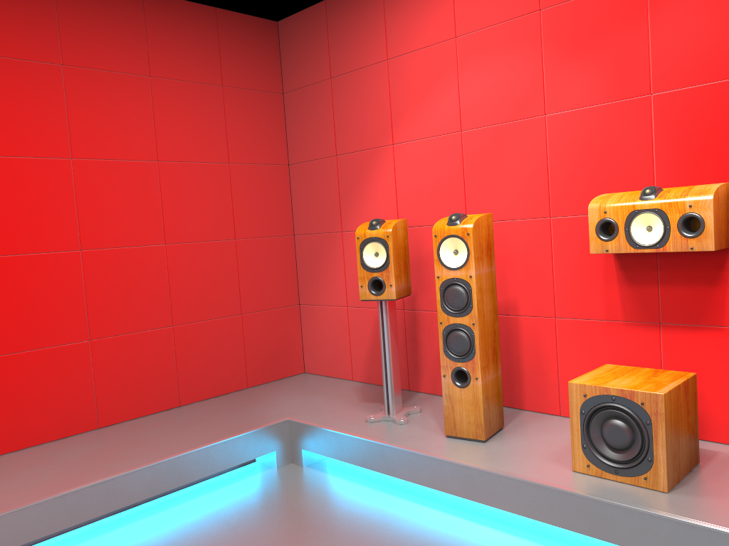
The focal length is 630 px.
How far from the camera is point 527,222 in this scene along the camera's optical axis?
3.20 meters

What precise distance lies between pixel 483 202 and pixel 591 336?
889 mm

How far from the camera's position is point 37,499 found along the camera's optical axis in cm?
257

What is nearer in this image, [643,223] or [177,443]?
[643,223]

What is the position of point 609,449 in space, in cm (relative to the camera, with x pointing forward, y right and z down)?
(238, 92, 67)

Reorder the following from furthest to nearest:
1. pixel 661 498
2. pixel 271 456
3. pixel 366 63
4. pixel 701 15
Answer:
1. pixel 366 63
2. pixel 271 456
3. pixel 701 15
4. pixel 661 498

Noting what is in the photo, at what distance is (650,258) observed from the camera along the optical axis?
2.79 meters

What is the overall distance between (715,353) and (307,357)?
2.69 m

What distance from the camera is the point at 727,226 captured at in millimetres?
2511

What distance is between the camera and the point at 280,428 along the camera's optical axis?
11.2ft

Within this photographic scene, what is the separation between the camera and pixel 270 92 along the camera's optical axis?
4371 millimetres

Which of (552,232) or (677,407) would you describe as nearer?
(677,407)

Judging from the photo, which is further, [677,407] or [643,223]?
[643,223]

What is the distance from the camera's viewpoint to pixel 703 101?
2.58m

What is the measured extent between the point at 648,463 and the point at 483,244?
1128 millimetres

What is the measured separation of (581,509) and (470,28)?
2395 mm

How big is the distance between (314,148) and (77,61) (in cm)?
151

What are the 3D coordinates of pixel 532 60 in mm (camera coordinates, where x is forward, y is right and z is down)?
(3093, 825, -1045)

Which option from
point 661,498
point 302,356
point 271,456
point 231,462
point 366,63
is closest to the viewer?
point 661,498

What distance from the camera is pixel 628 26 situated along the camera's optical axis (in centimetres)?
276

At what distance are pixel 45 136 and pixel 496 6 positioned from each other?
2.44 meters

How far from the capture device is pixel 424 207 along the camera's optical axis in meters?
3.66

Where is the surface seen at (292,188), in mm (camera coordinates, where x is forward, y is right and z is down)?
(4474, -507, -603)
